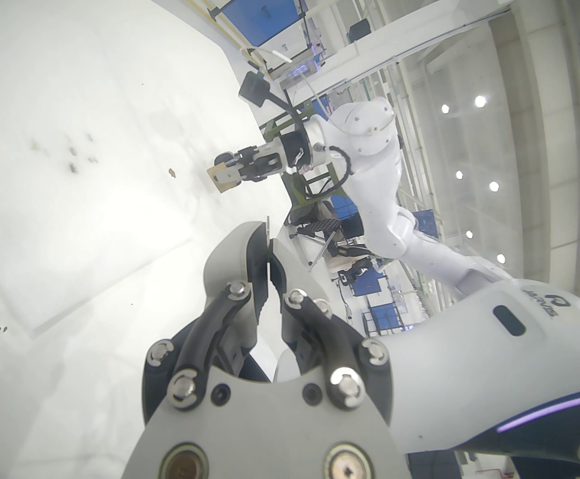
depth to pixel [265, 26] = 323.4 cm
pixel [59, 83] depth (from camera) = 19.7 cm
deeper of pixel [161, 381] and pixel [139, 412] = Pixel [139, 412]
